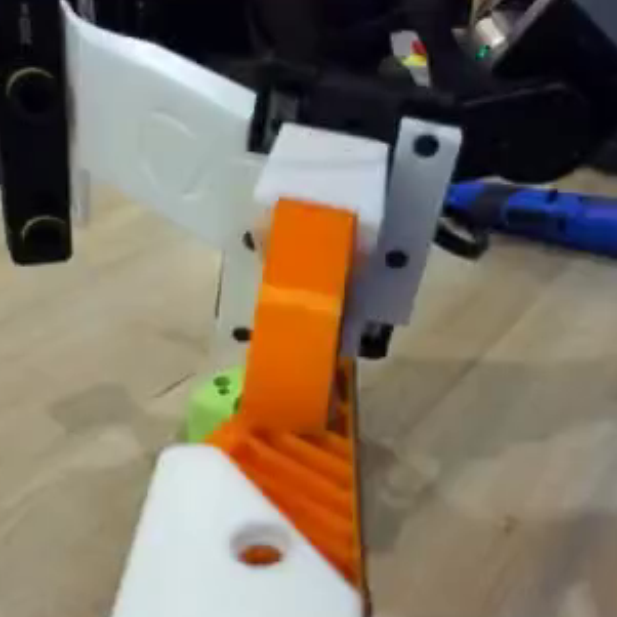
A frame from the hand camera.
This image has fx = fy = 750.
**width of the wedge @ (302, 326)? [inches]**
0.7

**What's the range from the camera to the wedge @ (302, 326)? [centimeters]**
15.5

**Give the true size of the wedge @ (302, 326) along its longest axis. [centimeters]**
5.1

